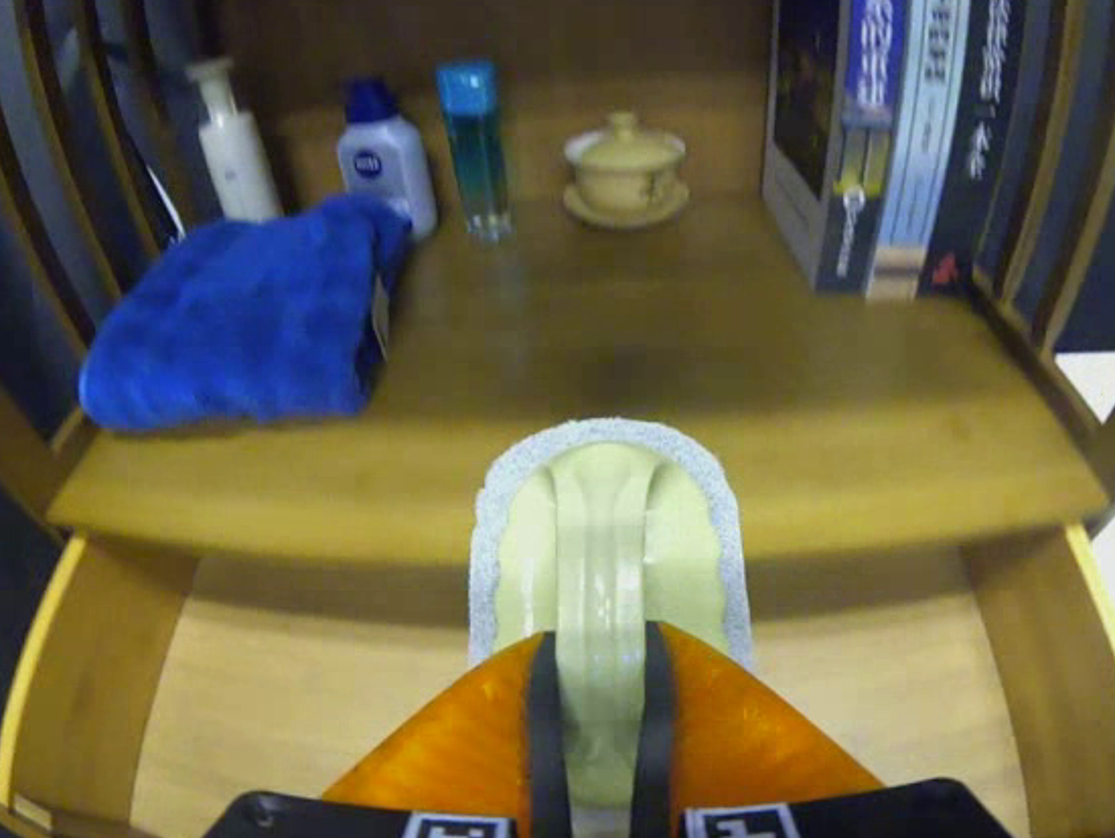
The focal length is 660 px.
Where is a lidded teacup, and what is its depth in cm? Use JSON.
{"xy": [625, 165], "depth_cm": 42.7}
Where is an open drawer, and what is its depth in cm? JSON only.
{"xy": [299, 692], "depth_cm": 30.7}
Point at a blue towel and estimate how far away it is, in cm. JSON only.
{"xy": [238, 323], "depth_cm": 30.2}
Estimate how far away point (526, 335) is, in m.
0.377
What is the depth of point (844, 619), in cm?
33.0
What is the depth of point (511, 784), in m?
0.078
